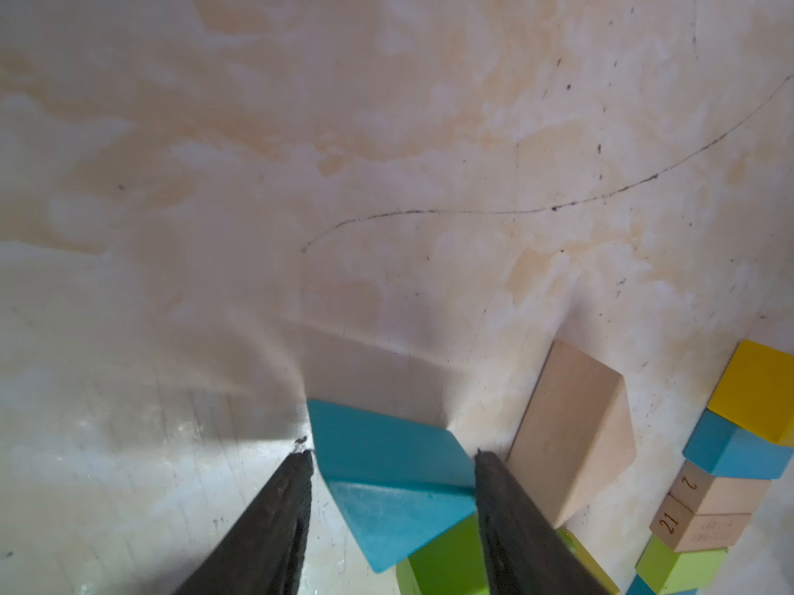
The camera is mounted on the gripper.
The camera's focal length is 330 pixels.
<question>Is my hand over to the left of the yellow rectangular wooden block at (765, 393)?</question>
<answer>Yes</answer>
<question>In the frame, are the gripper jaws left or right of the light green block at (672, 573)?</question>
<answer>left</answer>
<question>Vertically in the frame, which direction is the light green block at (672, 573) from the yellow rectangular wooden block at (765, 393): down or up?</question>
<answer>down</answer>
